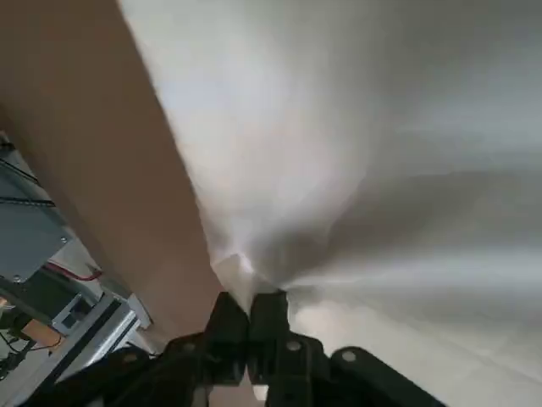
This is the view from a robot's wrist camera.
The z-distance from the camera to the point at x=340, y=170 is 4.6 in.
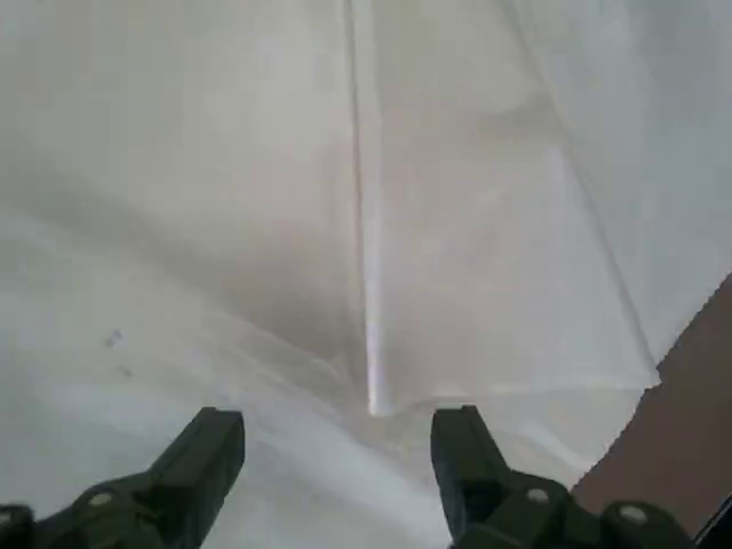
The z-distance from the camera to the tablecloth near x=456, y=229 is 10.7 in.
